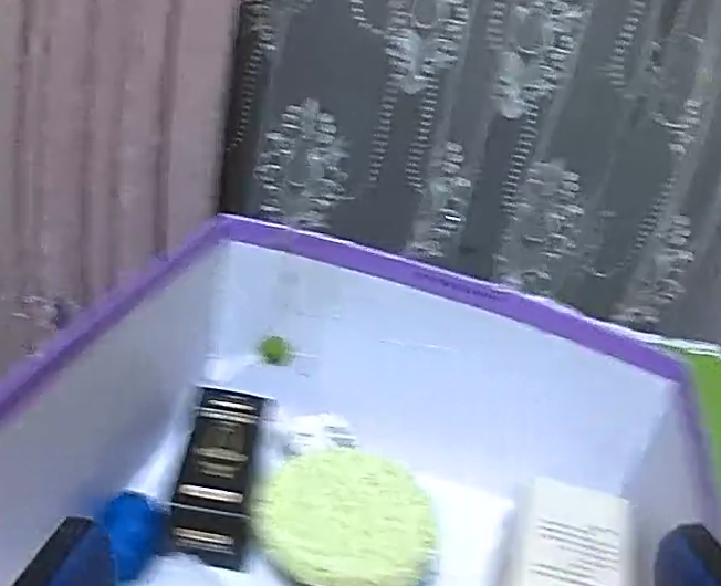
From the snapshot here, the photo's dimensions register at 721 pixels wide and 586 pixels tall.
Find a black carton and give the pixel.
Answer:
[217,474]

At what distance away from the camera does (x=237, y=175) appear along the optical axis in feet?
3.455

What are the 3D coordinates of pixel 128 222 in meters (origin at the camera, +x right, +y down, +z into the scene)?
(-0.331, -0.104, 0.933)

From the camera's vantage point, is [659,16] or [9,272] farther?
[9,272]

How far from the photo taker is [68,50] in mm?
838

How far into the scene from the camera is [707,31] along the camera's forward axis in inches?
29.97

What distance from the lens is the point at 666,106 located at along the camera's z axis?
825 mm

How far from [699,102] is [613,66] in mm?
124

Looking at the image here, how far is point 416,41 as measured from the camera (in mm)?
908

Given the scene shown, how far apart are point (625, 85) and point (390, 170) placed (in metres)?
0.361

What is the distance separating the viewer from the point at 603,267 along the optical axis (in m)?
0.934

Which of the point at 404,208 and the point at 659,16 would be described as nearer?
the point at 659,16

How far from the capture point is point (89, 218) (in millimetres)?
949

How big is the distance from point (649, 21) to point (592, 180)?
23.9 cm

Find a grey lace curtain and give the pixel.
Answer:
[543,16]

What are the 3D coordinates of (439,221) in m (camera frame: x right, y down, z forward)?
(0.117, -0.107, 1.005)

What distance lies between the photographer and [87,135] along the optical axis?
0.894m

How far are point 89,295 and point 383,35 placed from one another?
1.921 feet
